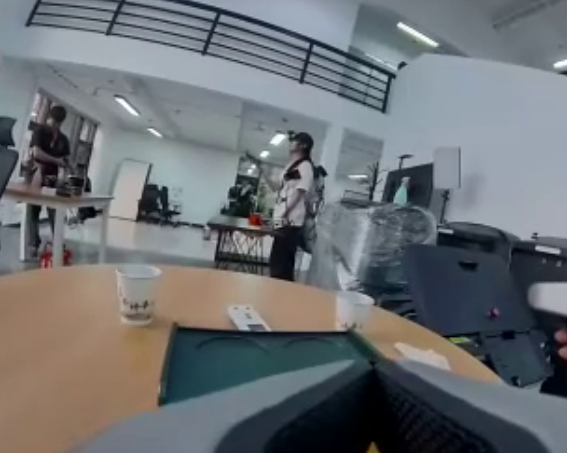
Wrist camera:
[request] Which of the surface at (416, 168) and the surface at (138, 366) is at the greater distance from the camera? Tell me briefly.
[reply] I'd go with the surface at (416, 168).
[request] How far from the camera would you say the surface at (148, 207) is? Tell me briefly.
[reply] Roughly 7.40 m.
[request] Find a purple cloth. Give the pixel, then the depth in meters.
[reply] This image doesn't seem to have a purple cloth in it.
